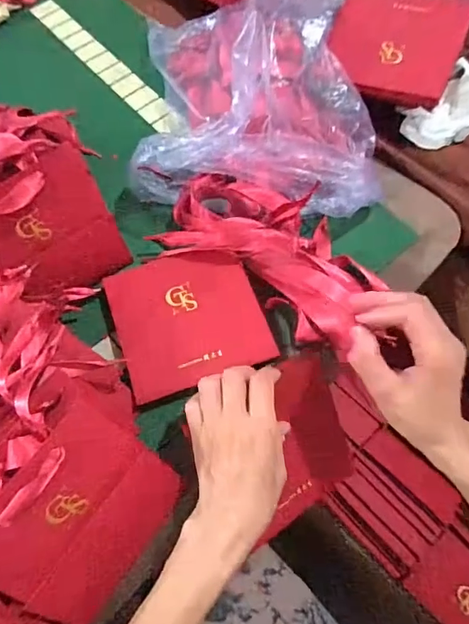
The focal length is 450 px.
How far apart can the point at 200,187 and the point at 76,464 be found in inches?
11.81

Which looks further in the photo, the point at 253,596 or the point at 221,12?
the point at 221,12

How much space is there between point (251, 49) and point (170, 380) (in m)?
0.365

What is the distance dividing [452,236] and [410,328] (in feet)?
0.657

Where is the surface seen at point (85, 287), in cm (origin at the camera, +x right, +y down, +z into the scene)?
(-15.5, -2.5, 45.6)

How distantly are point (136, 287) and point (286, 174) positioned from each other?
18.5cm

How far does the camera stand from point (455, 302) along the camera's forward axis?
26.39 inches

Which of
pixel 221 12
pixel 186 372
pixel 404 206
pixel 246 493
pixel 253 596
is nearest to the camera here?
pixel 246 493

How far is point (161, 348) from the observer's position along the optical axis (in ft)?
1.395

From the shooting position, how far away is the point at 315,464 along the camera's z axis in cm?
65.4

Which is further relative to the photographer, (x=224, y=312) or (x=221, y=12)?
(x=221, y=12)

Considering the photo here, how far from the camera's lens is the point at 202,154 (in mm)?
461

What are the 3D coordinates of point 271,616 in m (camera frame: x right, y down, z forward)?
(0.037, 0.312, 0.462)

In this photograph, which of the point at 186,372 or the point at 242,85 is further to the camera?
the point at 242,85

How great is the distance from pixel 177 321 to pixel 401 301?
0.200 meters

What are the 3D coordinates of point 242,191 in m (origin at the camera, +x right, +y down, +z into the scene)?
(0.008, -0.128, 0.484)

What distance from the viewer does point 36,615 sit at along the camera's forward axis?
330mm

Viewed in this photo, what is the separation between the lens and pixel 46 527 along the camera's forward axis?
0.320 m

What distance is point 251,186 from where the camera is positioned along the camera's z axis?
484mm

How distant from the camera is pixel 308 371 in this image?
2.182ft

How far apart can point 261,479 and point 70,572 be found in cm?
16.6

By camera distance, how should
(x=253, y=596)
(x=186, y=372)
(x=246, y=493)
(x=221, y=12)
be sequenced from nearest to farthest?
(x=246, y=493)
(x=186, y=372)
(x=253, y=596)
(x=221, y=12)

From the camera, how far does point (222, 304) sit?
445 mm
